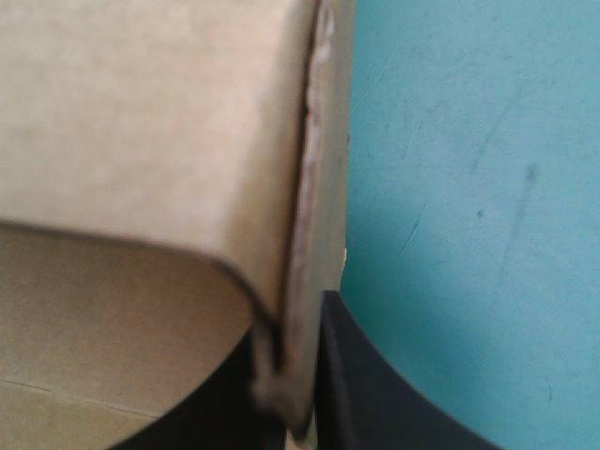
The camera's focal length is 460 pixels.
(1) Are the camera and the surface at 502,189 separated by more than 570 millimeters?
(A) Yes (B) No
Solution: B
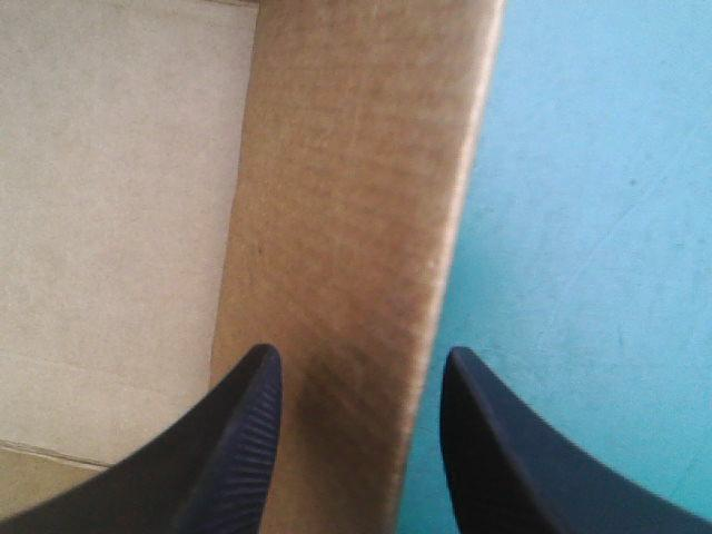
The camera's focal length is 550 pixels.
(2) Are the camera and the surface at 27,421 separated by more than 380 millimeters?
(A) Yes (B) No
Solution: B
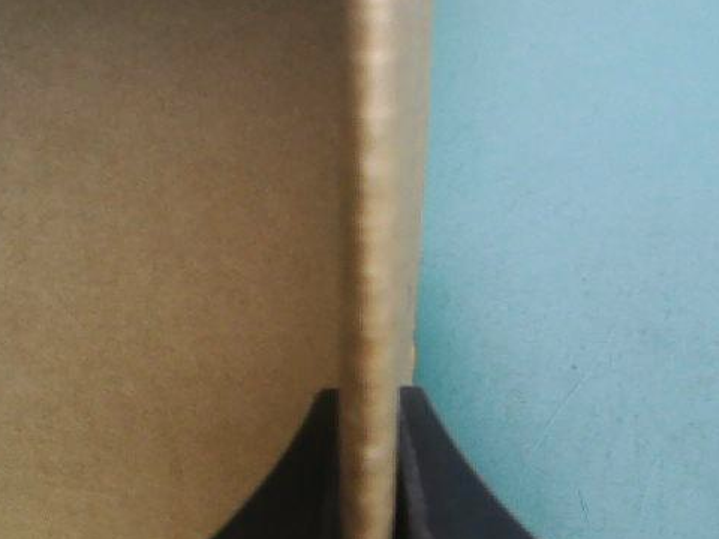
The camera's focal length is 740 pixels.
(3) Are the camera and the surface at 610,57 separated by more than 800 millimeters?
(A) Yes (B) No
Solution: B
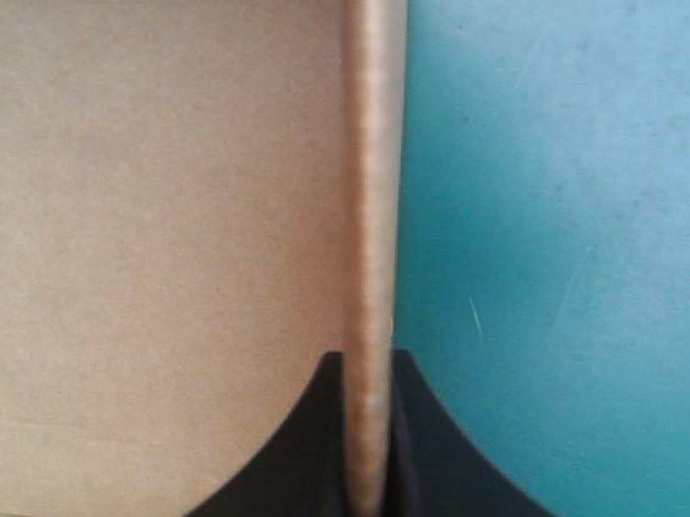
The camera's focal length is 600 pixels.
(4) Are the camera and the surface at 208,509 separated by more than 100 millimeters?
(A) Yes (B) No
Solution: B
